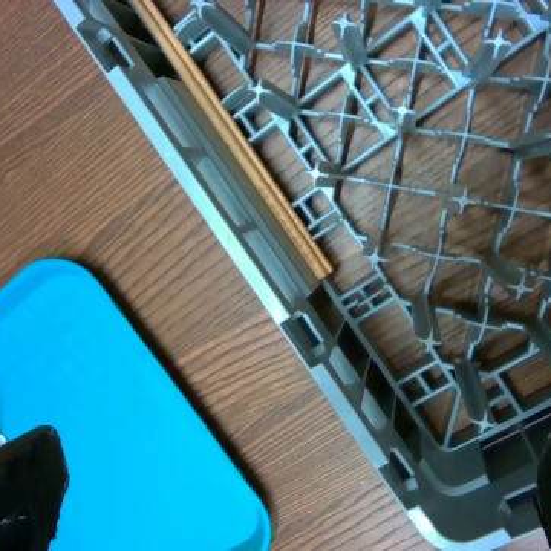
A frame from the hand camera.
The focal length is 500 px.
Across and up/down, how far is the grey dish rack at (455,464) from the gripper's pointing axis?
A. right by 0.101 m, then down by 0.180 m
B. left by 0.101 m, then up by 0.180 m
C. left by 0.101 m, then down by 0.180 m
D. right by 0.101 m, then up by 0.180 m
A

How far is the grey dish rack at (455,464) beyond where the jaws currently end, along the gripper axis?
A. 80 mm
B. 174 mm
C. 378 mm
B

